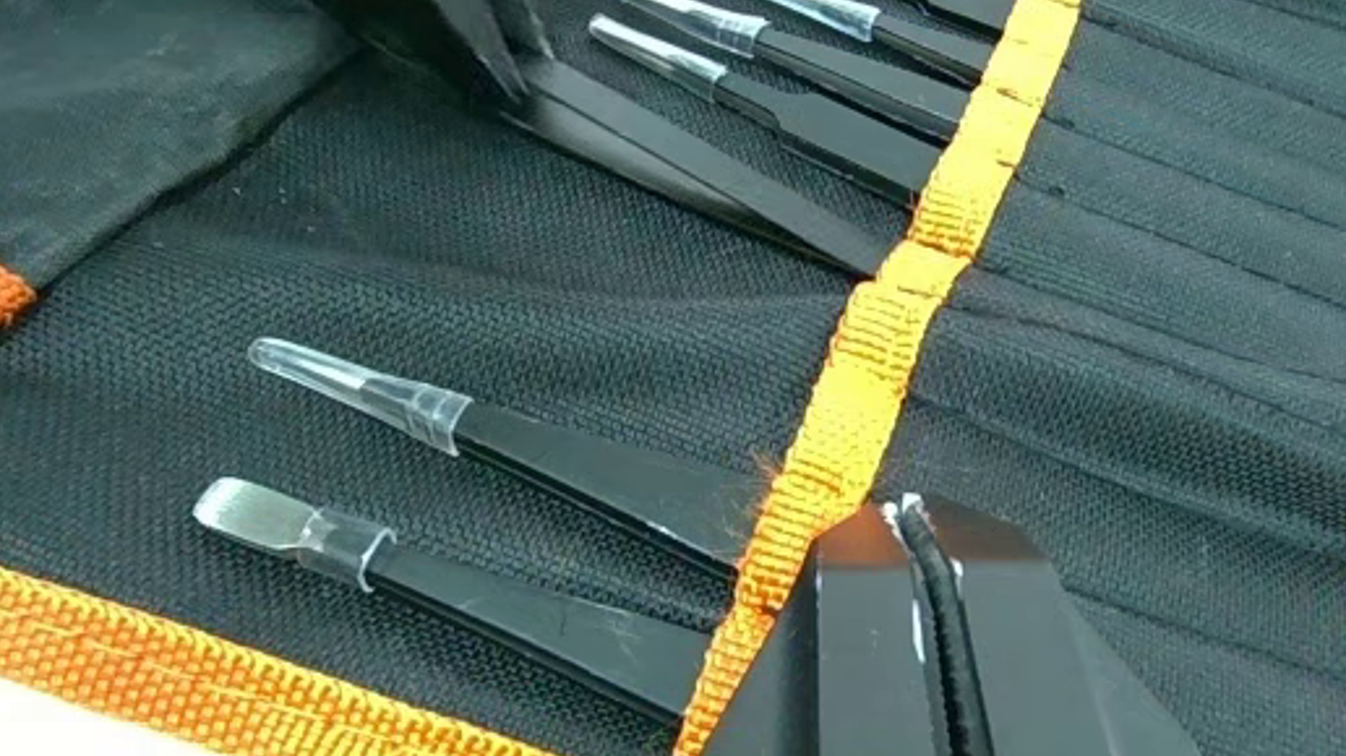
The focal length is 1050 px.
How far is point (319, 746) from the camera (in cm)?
9.3
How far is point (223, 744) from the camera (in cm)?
9.3
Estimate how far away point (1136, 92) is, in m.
0.15
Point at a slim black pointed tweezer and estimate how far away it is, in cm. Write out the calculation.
Pixel: (689, 509)
Edge pixels: (252, 348), (747, 530)
Size in pixels = √((747 − 252)² + (530 − 348)²) = 527 px
Real size ≈ 5.7 cm
Depth = focal length × real size ÷ size in pixels = 1050 × 5.7 ÷ 527 = 11.4 cm
